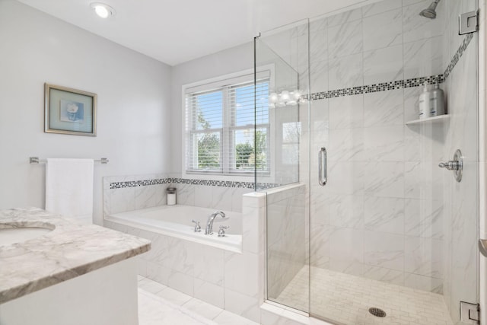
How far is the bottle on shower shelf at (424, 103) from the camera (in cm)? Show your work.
Edges: (425, 83), (425, 118)
Actual span ≈ 24.6 cm
Span in pixels = 118 - 83 = 35 px
Focal length ≈ 250 px
Depth = focal length * actual span / span in pixels = 250 * 24.6 / 35 = 175.7 cm
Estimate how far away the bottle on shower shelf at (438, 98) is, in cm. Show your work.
Edges: (437, 84), (438, 115)
Actual span ≈ 21.7 cm
Span in pixels = sqrt((438 - 437)^2 + (115 - 84)^2) = 31 px
Depth = focal length * actual span / span in pixels = 250 * 21.7 / 31 = 175.0 cm
